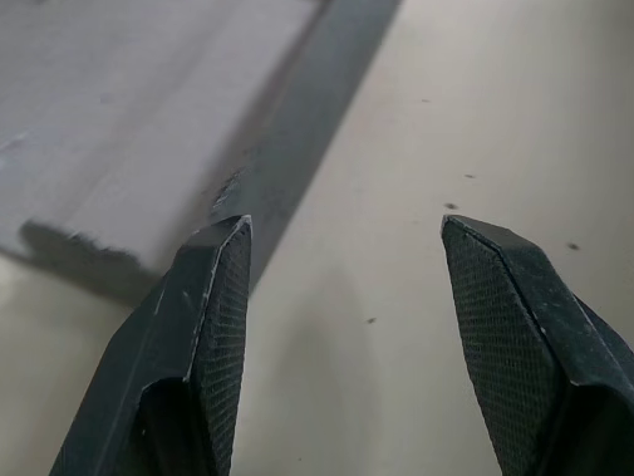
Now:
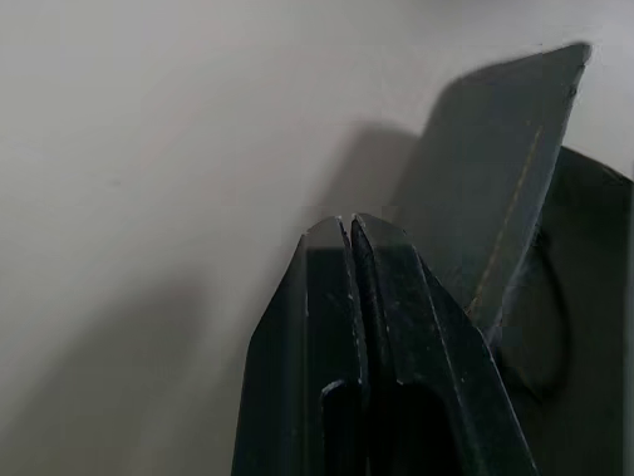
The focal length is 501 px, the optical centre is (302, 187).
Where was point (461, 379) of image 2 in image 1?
on the gripper
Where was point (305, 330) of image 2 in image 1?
on the gripper
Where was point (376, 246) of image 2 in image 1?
on the gripper
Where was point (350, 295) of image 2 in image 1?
on the gripper
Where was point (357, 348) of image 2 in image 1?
on the gripper
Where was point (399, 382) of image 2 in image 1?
on the gripper
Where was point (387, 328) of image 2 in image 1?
on the gripper
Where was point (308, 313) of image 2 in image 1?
on the gripper
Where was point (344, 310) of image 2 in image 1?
on the gripper
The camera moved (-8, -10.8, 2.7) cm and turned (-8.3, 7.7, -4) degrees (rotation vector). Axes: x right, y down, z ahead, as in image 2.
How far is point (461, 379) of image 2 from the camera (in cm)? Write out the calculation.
Match in image 1: it moves with the camera, so can't triangulate
Depth ≈ 5.9 cm
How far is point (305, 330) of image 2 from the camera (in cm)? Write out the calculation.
Match in image 1: it moves with the camera, so can't triangulate
Depth ≈ 6.4 cm
